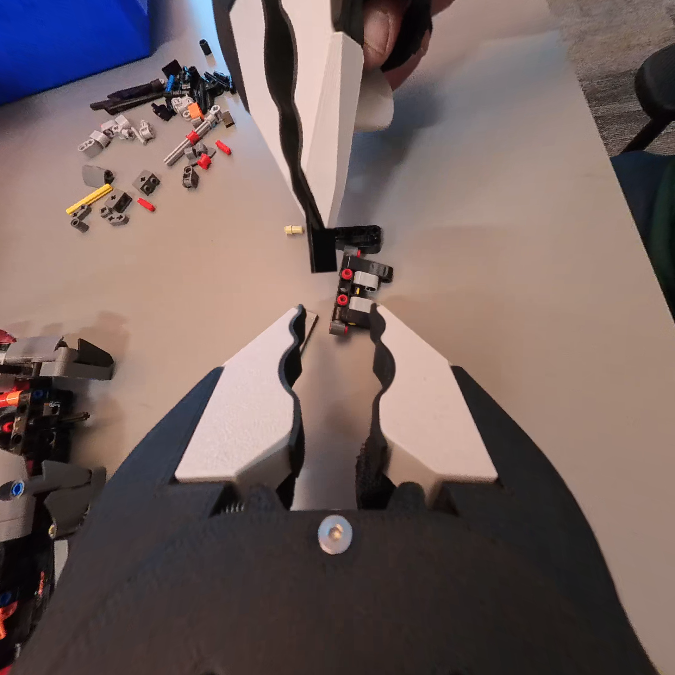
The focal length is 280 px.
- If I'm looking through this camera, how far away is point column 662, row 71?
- About 9.7 inches.
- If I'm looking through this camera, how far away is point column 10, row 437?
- About 6.3 inches.
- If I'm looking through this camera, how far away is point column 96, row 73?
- About 10.9 inches.
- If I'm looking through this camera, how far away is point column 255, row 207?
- About 8.1 inches.
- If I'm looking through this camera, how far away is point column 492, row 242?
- About 6.7 inches.
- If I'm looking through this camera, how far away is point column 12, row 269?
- About 8.8 inches.
